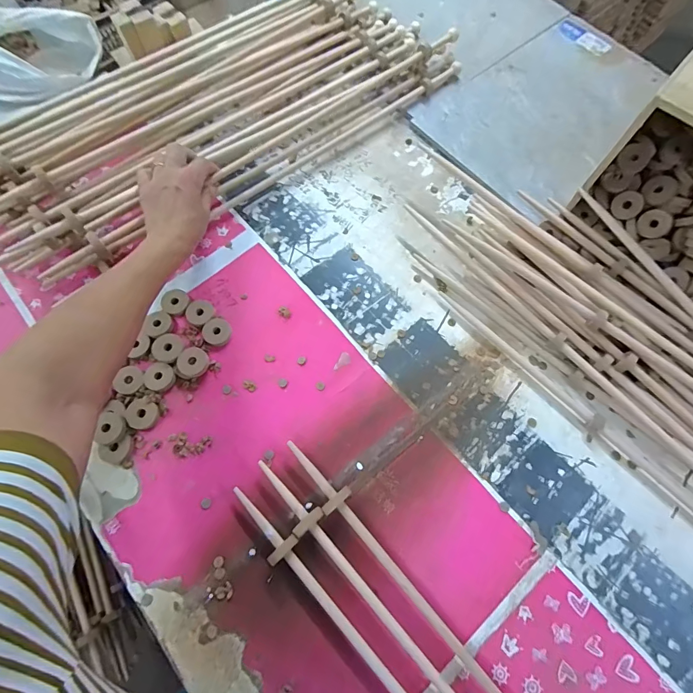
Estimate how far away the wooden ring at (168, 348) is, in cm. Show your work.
Edge pixels: (177, 335), (157, 361)
Actual size ≈ 4.1 cm
Size in pixels = √((177 - 157)² + (361 - 335)²) = 33 px
Focal length ≈ 400 px
Depth = focal length × actual size / size in pixels = 400 × 4.1 / 33 = 49.7 cm
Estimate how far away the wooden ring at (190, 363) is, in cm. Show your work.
Edge pixels: (175, 363), (210, 363)
Actual size ≈ 4.2 cm
Size in pixels = 210 - 175 = 35 px
Depth = focal length × actual size / size in pixels = 400 × 4.2 / 35 = 48.0 cm
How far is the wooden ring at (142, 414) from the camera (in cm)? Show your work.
Edge pixels: (123, 414), (160, 414)
Actual size ≈ 4.3 cm
Size in pixels = 160 - 123 = 37 px
Depth = focal length × actual size / size in pixels = 400 × 4.3 / 37 = 46.5 cm
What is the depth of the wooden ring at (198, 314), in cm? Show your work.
Edge pixels: (184, 314), (215, 314)
Actual size ≈ 3.9 cm
Size in pixels = 215 - 184 = 31 px
Depth = focal length × actual size / size in pixels = 400 × 3.9 / 31 = 50.3 cm
